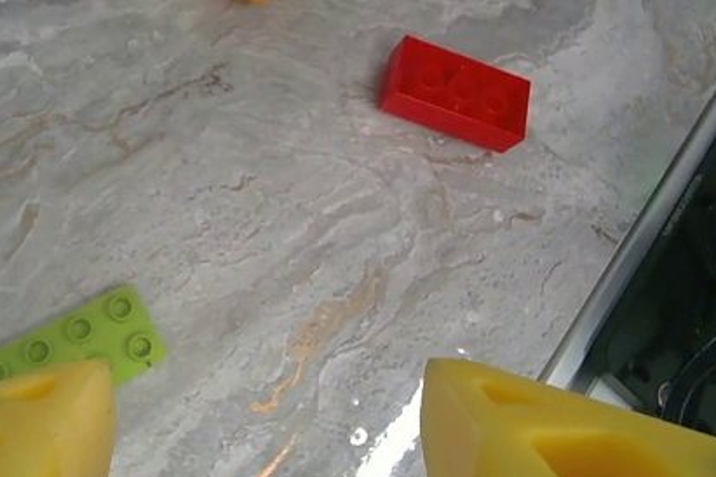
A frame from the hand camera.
Prompt: If this image were projected onto a thin translucent screen, which side of the small red plastic brick at (436, 87) would the green brick at (112, 329) seem to be on, left or right, to someone standing beside the projector?
1: right
2: left
Response: 2

Prompt: If the arm carries something sideways from the small red plastic brick at (436, 87) to the green brick at (112, 329), which direction does it move across the picture, left or right?
1: right
2: left
Response: 2

